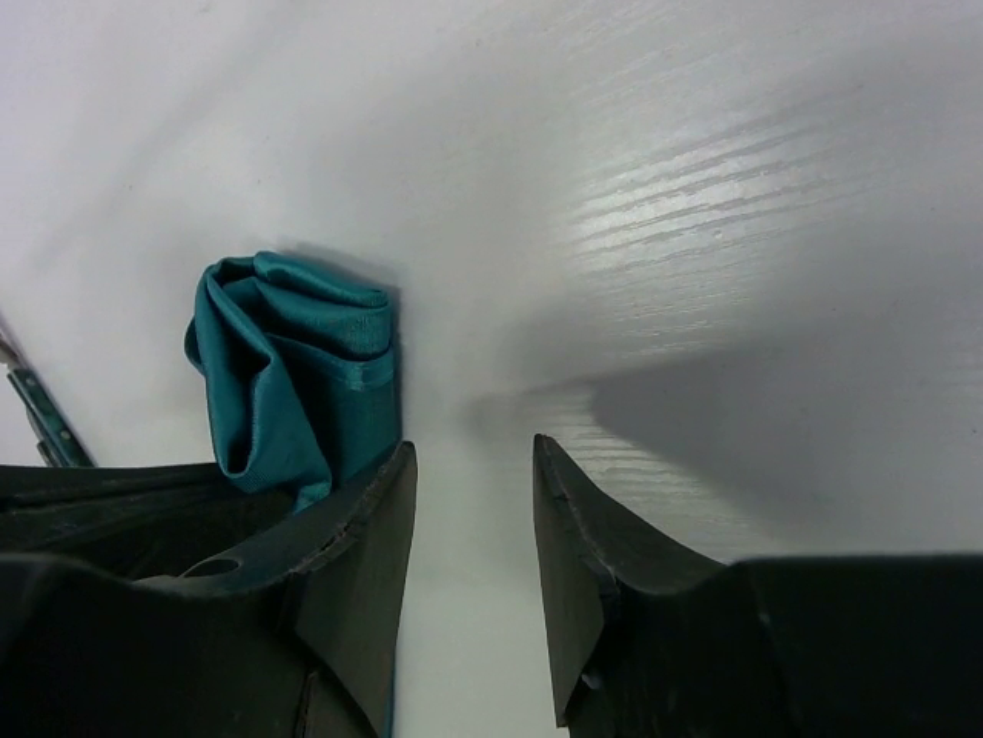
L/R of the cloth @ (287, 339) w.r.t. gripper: Left.
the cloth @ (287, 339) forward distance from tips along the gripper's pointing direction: 4.4cm.
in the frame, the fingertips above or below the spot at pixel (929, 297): Below.
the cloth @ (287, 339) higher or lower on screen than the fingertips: Higher.
